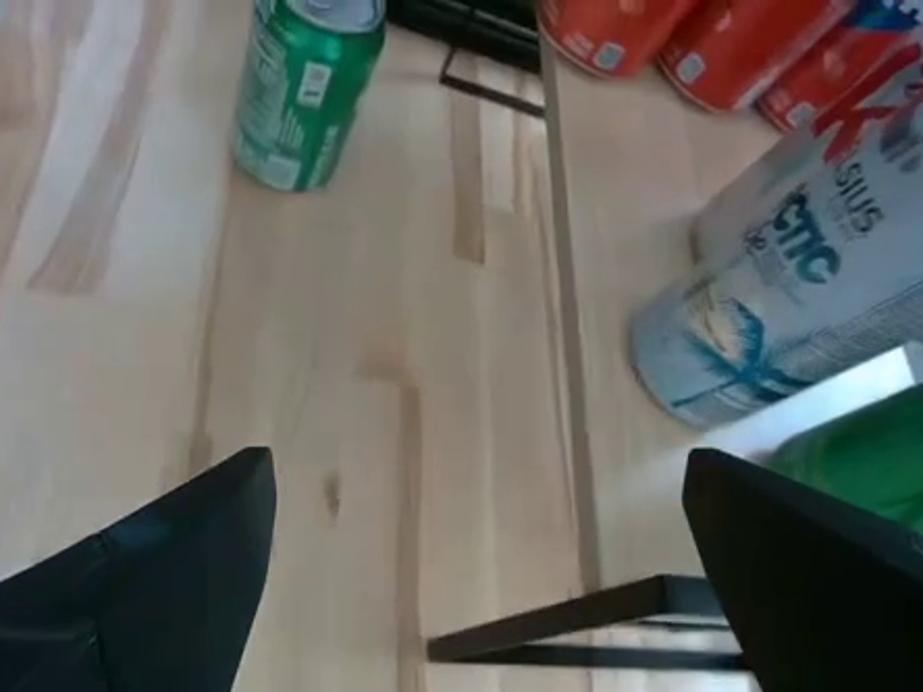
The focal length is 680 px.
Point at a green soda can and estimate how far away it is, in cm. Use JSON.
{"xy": [317, 42], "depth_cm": 31.1}
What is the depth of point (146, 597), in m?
0.07
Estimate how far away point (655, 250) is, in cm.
29.3
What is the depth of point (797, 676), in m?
0.08
